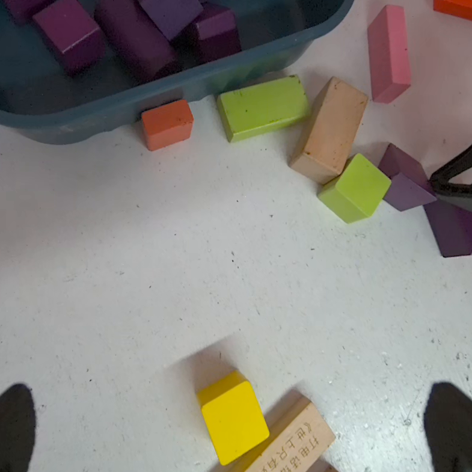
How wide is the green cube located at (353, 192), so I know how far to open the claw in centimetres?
Approximately 3.8 cm
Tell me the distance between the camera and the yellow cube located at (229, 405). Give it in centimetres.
Approximately 21.3 cm
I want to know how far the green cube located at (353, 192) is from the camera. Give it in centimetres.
Approximately 25.4 cm
